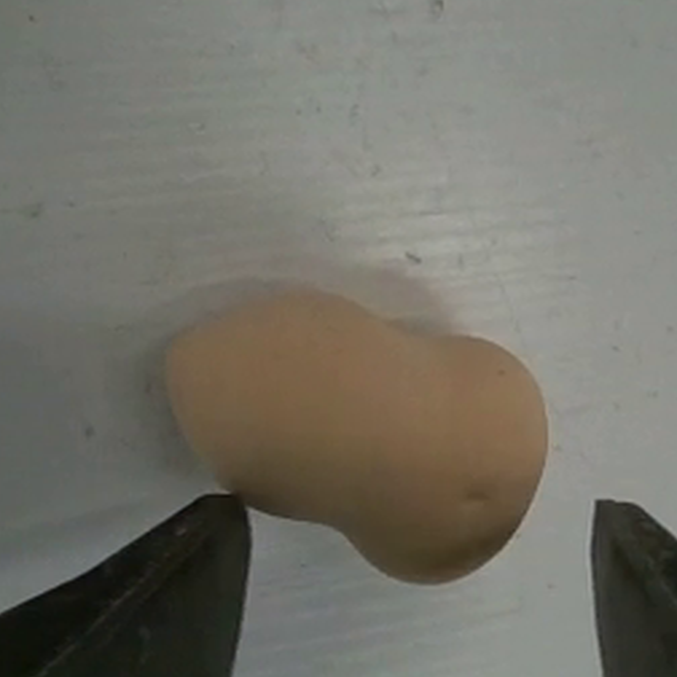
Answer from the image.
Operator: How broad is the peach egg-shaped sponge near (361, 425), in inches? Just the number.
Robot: 1.2
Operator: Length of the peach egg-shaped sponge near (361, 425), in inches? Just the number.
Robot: 2.2
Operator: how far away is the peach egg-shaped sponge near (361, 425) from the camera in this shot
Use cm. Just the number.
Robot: 14.1
